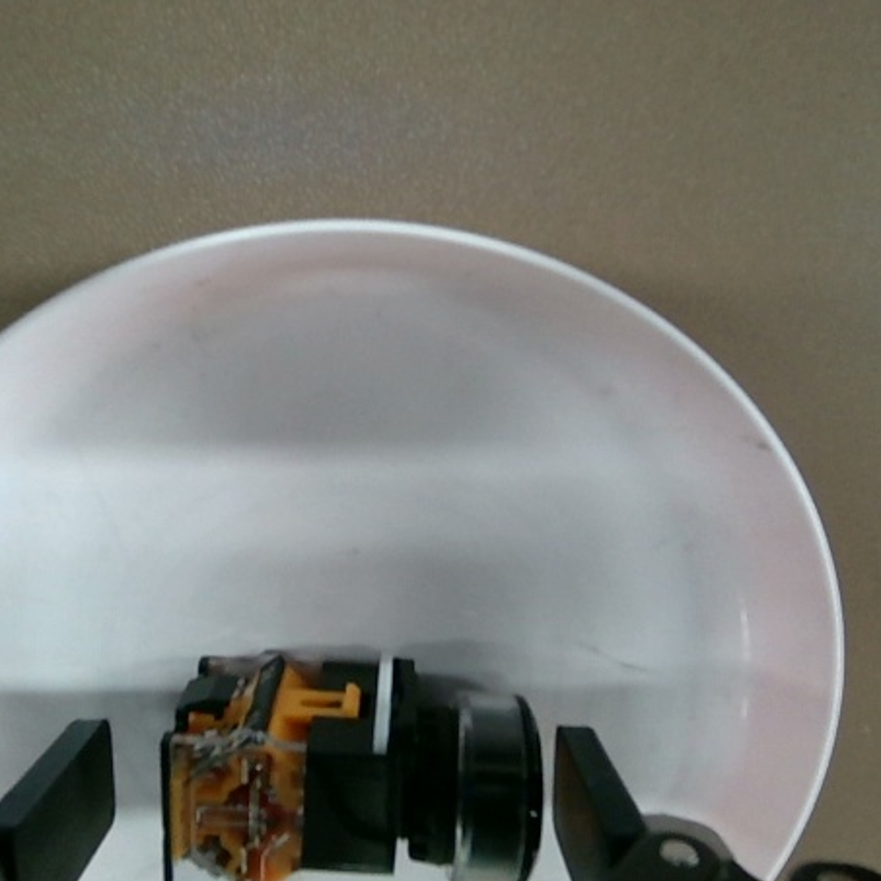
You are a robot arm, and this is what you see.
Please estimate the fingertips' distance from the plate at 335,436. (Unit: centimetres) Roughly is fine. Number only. 7
